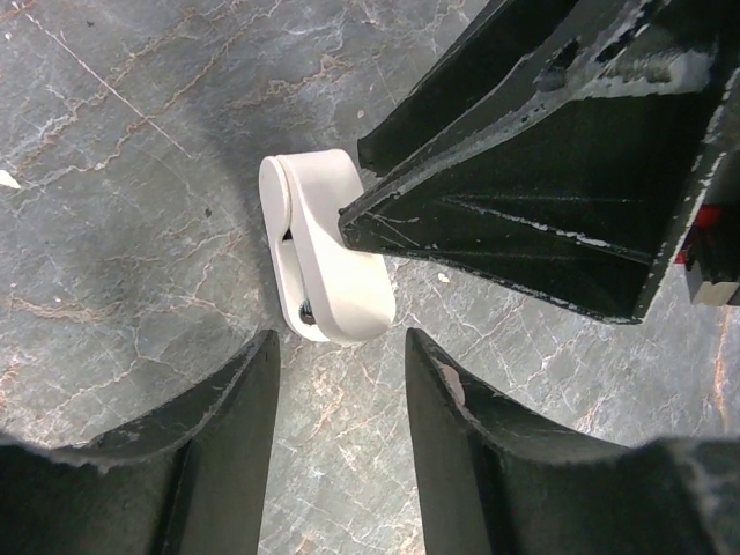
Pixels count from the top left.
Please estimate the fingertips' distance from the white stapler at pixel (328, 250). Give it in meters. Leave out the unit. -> 0.027
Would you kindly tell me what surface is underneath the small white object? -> A grey, marble-patterned surface
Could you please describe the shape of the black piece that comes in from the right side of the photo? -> It tapers from a wide base on the right to a narrow, blunt tip on the left.
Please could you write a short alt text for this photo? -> Black gripper parts surround a small white stapler on a grey marbled surface.
